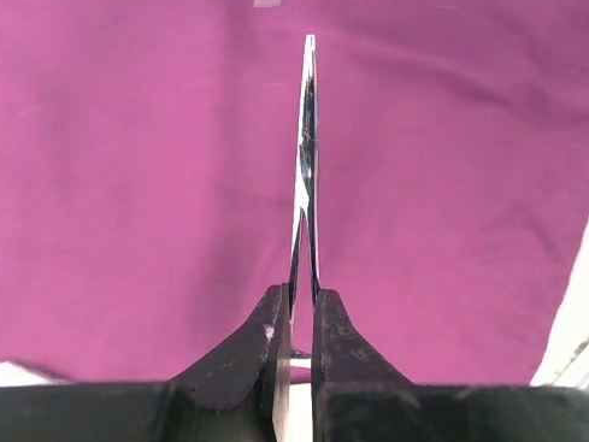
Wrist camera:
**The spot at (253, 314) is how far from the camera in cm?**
Its depth is about 11.6 cm.

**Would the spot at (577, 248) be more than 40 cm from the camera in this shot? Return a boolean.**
False

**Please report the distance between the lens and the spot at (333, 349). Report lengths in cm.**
About 9.1 cm from the camera.

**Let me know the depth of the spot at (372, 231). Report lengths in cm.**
21.6 cm from the camera.

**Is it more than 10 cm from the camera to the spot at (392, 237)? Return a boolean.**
True

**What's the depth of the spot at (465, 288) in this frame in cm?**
22.3 cm, roughly.

